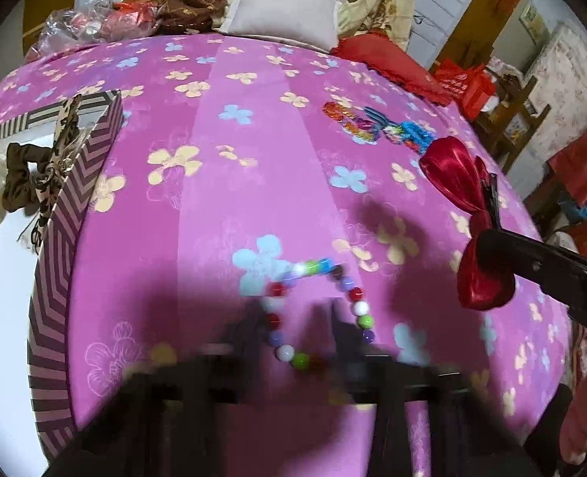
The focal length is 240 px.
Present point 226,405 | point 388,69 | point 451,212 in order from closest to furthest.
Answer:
point 226,405
point 451,212
point 388,69

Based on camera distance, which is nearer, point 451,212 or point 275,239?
point 275,239

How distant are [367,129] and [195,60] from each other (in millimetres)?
290

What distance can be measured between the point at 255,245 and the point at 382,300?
93mm

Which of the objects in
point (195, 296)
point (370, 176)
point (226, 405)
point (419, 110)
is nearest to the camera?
point (226, 405)

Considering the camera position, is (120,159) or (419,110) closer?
(120,159)

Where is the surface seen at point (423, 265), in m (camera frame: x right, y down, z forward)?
(0.112, 0.023, 0.187)

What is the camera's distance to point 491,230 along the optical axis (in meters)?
0.097

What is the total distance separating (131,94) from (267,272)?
268 mm

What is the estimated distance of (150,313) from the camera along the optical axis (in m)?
0.109

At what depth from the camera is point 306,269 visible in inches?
5.84

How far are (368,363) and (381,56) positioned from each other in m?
0.827

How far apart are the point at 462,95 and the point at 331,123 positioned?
44.50 inches

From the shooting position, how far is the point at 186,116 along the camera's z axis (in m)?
0.200

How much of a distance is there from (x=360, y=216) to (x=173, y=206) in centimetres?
14.1

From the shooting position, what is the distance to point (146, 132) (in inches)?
6.90

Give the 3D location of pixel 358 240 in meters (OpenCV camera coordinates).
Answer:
(0.049, 0.001, 0.178)

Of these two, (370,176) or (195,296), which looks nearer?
(195,296)

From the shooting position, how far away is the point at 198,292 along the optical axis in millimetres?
123

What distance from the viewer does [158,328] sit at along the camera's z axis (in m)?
0.106

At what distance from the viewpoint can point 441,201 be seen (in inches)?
10.17

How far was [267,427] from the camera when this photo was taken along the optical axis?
0.312 feet

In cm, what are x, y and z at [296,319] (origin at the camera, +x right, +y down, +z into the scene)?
(0.2, 4.6, 13.2)
